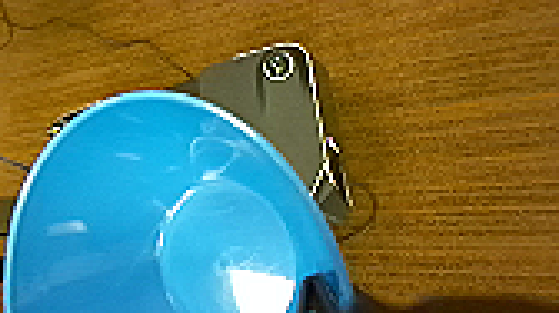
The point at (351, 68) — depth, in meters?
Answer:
The z-distance from the camera to the point at (351, 68) is 0.802 m.
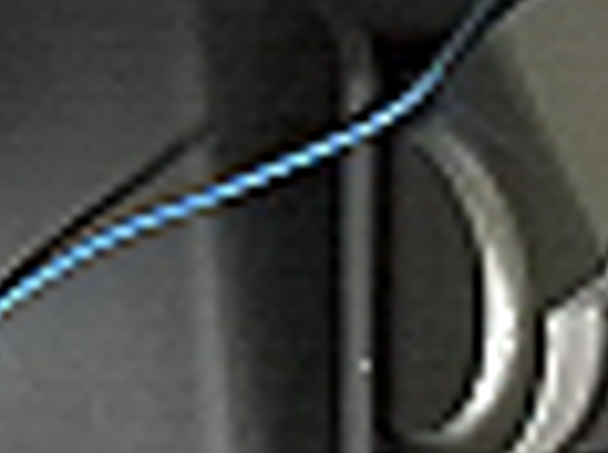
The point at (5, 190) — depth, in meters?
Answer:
The z-distance from the camera to the point at (5, 190) is 0.283 m.
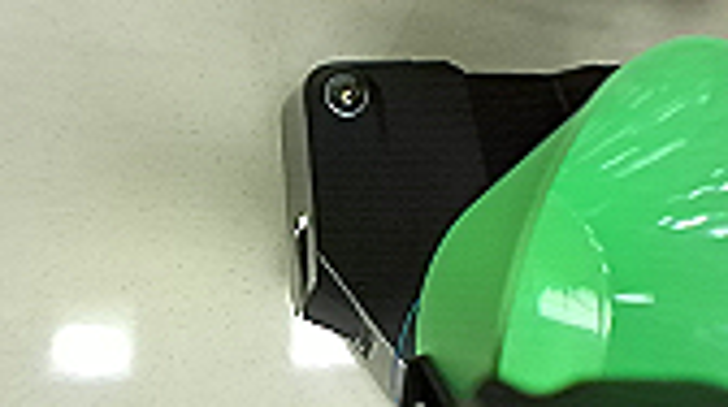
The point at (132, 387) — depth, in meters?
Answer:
The z-distance from the camera to the point at (132, 387) is 0.675 m.
